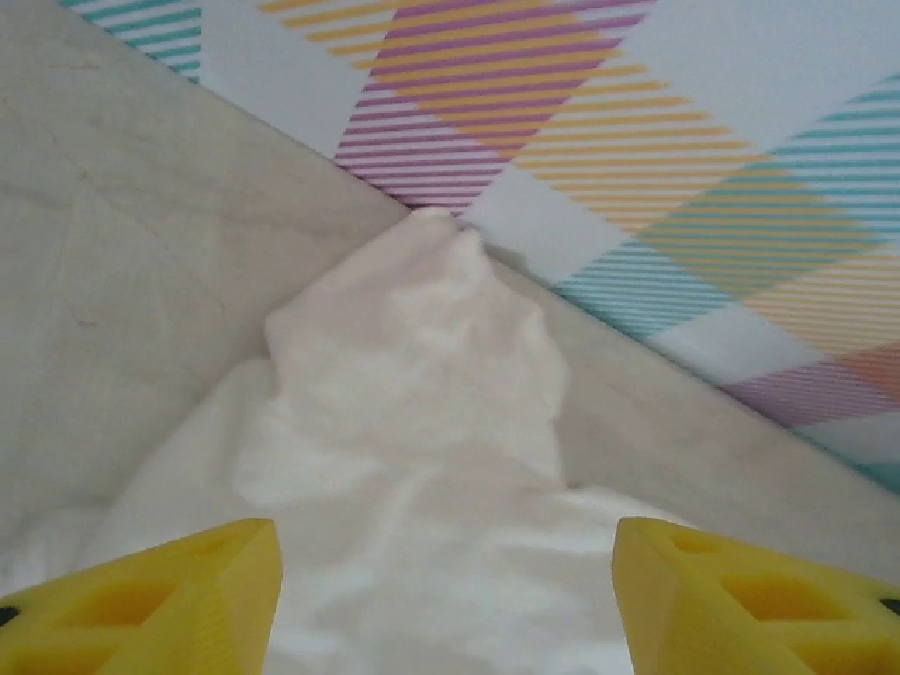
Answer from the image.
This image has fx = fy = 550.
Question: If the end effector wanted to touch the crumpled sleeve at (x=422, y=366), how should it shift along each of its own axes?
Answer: Left 0.5 inches; down 3.5 inches; forward 8.9 inches.

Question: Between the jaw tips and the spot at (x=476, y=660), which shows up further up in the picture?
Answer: The jaw tips.

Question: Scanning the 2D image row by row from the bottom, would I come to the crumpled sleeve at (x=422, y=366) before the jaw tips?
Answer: No.

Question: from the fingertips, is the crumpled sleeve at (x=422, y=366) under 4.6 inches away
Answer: No.

